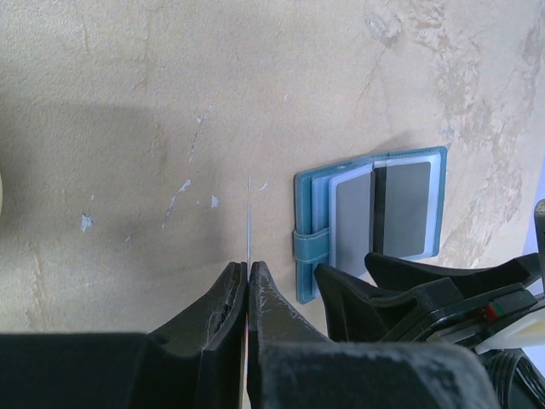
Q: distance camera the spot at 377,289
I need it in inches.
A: About 8.2in.
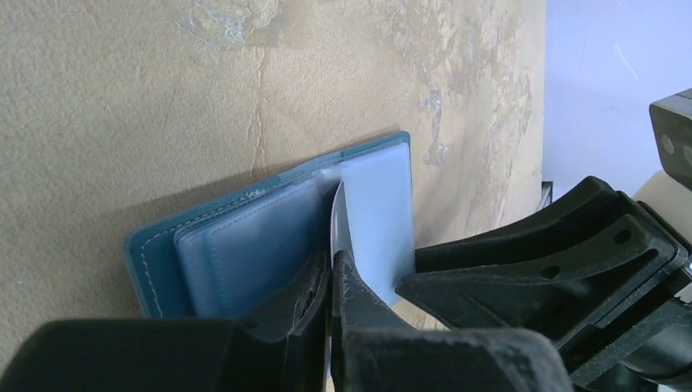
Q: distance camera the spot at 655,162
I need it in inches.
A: About 19.6in.
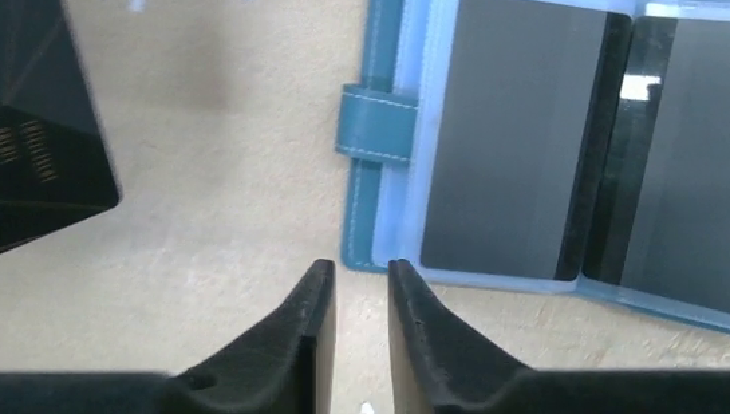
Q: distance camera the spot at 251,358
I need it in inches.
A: About 3.3in.
